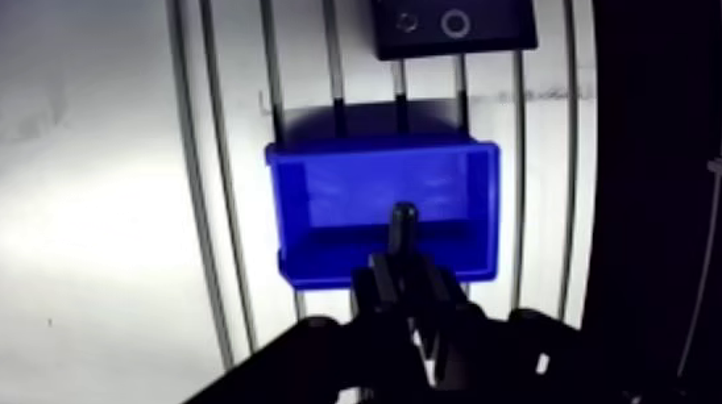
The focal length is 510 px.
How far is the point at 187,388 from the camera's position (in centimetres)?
46.7

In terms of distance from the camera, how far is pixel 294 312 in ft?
1.491

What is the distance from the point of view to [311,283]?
368mm

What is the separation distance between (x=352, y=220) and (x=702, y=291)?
167.1 centimetres

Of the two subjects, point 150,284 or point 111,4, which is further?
point 150,284

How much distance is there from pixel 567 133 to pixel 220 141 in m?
0.297

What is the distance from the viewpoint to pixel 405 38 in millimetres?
381

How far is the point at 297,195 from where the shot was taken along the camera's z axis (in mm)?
404

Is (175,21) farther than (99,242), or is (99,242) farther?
(99,242)

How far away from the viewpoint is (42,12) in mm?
362

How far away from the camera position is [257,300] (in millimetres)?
450

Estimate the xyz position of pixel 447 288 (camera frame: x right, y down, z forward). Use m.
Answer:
(0.027, 0.027, 0.154)

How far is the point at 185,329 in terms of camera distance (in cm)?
44.7

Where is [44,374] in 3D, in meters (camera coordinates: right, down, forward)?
(-0.356, 0.196, 0.467)

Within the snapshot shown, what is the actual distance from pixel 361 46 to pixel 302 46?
0.154 ft

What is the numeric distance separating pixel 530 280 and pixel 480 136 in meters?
0.144
